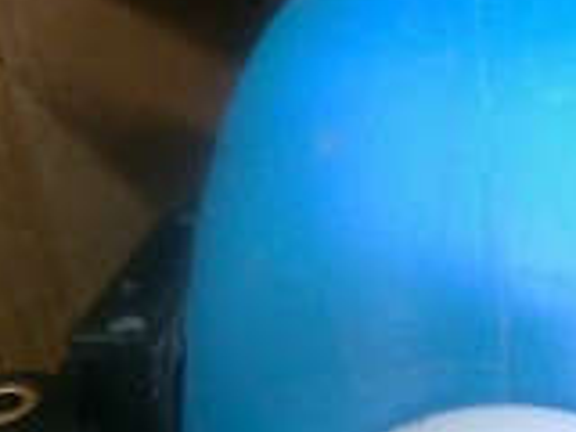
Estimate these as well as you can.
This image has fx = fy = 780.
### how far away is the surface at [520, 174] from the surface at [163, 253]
4 cm

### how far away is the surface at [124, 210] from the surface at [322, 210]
4 cm

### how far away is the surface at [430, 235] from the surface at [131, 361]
3 cm

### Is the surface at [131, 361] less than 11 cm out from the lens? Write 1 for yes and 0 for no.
1

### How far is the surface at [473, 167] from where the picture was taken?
7 cm

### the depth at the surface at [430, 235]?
7 cm

